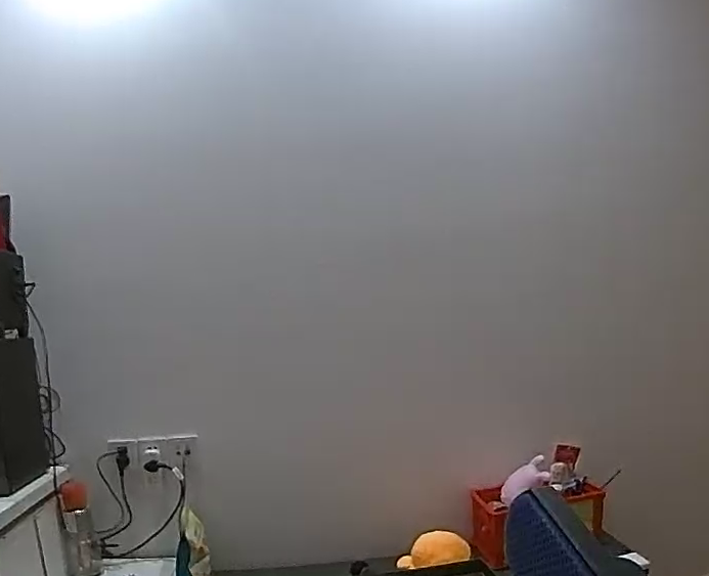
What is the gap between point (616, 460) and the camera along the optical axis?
5.662 ft

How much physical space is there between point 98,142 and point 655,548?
2085mm

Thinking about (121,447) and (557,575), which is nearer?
(557,575)

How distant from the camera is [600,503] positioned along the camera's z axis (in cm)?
148.5

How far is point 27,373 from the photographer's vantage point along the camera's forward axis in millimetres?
1411

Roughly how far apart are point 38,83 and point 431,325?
132.1 centimetres

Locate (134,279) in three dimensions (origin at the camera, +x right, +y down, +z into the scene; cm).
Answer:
(-58.1, -2.4, 160.2)

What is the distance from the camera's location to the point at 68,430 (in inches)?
61.31

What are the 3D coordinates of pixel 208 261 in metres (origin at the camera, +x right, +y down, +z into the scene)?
(-0.383, -0.071, 1.626)

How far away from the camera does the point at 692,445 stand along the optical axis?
175.9cm

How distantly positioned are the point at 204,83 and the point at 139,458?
104.7 cm

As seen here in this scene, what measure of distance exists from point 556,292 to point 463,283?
28.0 centimetres

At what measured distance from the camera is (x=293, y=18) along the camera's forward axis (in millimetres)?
1699

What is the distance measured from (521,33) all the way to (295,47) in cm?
69.3

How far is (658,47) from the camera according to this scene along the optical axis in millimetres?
1832

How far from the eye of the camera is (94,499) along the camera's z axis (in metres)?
1.539

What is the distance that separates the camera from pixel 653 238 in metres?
1.780

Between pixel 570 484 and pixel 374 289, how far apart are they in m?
0.760

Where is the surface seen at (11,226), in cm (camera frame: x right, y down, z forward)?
(-95.1, -18.1, 157.3)

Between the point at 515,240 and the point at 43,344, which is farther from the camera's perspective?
the point at 515,240

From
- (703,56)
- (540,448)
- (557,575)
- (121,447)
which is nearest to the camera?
(557,575)

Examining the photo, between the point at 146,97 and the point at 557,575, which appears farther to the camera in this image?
the point at 146,97

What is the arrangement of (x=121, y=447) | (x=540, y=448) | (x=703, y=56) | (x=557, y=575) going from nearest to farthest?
(x=557, y=575), (x=121, y=447), (x=540, y=448), (x=703, y=56)
